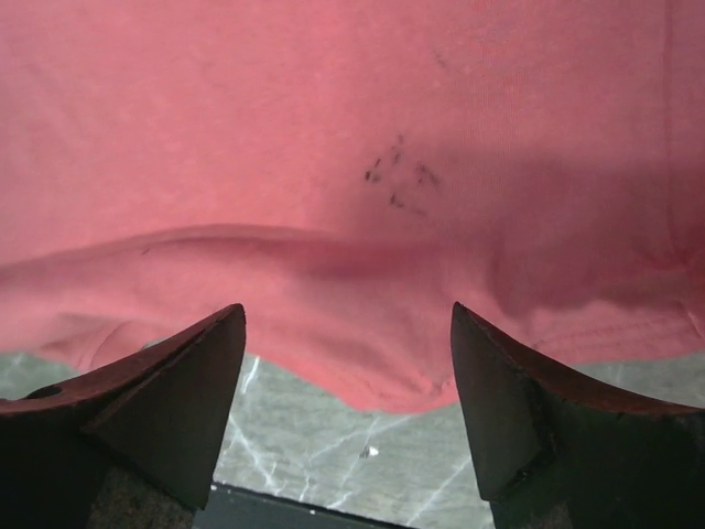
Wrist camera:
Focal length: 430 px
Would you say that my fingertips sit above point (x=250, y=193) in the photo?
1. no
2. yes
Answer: 1.
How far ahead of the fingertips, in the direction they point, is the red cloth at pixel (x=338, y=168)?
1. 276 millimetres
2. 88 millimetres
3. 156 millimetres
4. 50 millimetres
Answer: 4.
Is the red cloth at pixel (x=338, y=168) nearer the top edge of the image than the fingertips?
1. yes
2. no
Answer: 1.
